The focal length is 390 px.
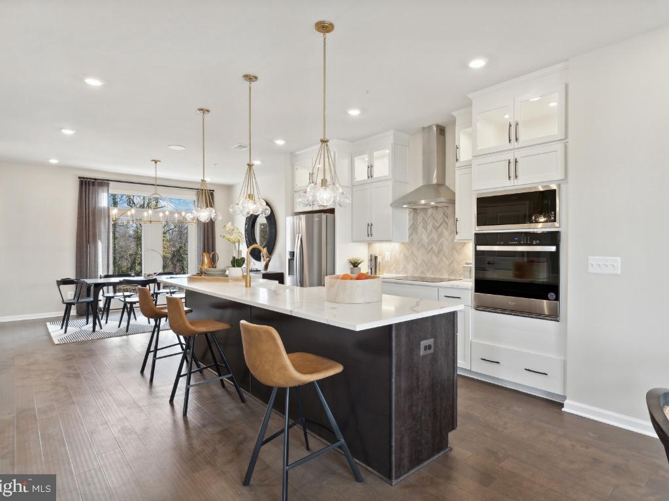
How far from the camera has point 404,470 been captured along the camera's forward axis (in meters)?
2.15

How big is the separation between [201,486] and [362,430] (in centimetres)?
90

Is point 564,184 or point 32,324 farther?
point 32,324

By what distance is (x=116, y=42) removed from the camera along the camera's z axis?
2.82 metres

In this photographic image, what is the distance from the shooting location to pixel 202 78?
3.39 metres

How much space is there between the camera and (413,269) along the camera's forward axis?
5.03 metres

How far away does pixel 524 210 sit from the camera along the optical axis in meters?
3.25

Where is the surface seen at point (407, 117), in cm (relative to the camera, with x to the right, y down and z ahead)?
(82, -148, 432)

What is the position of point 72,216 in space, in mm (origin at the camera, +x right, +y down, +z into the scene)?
(-4760, -627, 7360)

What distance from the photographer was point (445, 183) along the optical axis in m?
4.61

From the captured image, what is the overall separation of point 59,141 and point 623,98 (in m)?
6.38

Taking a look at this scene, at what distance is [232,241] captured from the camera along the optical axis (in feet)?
13.7

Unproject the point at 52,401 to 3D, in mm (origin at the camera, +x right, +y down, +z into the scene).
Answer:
(-2305, 1240, 3315)

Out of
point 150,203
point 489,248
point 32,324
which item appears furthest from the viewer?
point 150,203

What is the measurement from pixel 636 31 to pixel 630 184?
3.33ft

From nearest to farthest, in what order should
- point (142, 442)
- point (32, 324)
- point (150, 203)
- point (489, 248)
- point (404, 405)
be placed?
point (404, 405), point (142, 442), point (489, 248), point (32, 324), point (150, 203)

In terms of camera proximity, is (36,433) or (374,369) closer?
(374,369)

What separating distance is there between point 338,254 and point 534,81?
2.99m

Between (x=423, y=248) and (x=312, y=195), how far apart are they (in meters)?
2.46

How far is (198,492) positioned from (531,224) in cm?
299

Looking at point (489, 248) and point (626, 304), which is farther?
point (489, 248)

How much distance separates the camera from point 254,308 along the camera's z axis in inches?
126

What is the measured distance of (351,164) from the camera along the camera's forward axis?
5401 mm
